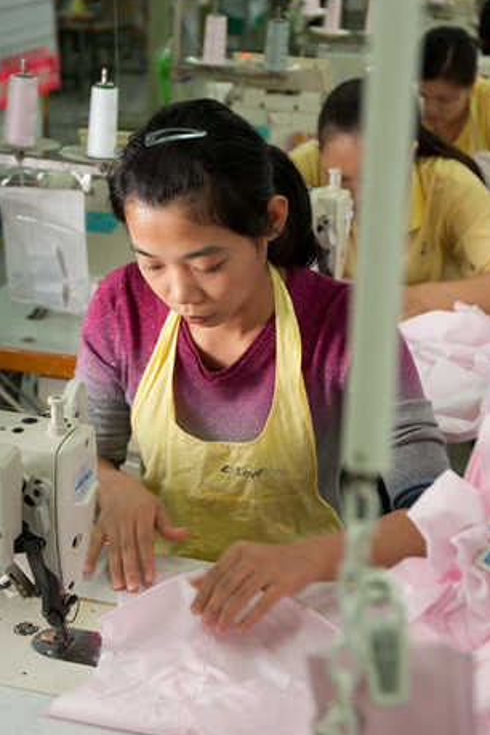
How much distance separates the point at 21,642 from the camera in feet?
5.47

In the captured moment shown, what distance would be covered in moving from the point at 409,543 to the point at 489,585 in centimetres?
54

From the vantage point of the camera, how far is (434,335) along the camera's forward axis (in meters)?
2.82

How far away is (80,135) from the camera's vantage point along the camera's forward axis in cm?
336

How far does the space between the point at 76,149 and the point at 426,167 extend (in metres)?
0.94

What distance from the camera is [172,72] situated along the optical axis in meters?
4.61

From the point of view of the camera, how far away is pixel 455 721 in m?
0.68

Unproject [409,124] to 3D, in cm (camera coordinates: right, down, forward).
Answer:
(7, -11, 53)

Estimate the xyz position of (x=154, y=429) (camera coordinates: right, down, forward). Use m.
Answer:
(-0.15, 0.10, 1.97)

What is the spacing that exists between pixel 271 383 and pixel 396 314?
136 cm

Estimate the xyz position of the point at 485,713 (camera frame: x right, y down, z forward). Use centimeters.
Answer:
(22, 32, 114)

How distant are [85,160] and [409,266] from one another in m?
0.95

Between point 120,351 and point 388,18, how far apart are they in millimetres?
1563

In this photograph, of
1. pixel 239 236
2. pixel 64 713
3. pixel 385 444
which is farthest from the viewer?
pixel 239 236

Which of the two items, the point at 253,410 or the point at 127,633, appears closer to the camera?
the point at 127,633

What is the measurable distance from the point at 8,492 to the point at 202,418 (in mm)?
479

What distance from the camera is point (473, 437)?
8.57 feet

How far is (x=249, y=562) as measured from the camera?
161cm

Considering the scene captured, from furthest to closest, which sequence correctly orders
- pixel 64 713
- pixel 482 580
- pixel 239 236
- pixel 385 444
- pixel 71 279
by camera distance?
pixel 71 279 → pixel 239 236 → pixel 64 713 → pixel 482 580 → pixel 385 444

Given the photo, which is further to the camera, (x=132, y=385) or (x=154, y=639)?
(x=132, y=385)

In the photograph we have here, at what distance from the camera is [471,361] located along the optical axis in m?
2.76

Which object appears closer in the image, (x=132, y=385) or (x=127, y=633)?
(x=127, y=633)

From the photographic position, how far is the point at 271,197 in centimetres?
184
